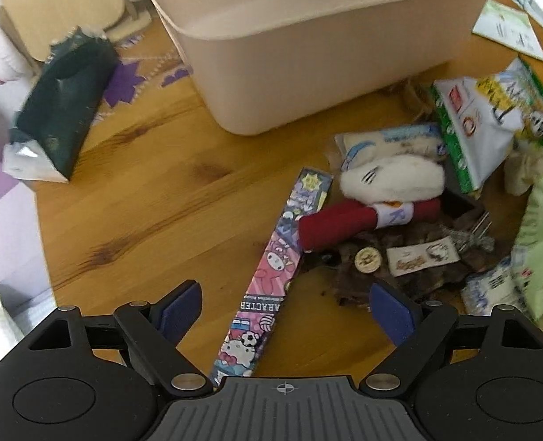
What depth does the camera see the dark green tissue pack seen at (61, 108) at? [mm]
252 millimetres
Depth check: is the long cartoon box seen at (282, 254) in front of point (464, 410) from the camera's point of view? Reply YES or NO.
NO
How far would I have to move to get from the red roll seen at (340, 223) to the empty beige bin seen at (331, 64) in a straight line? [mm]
110 millimetres
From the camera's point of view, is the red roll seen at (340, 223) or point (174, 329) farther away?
the red roll seen at (340, 223)
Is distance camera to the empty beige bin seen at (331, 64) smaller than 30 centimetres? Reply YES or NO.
YES
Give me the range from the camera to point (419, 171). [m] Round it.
0.20 metres
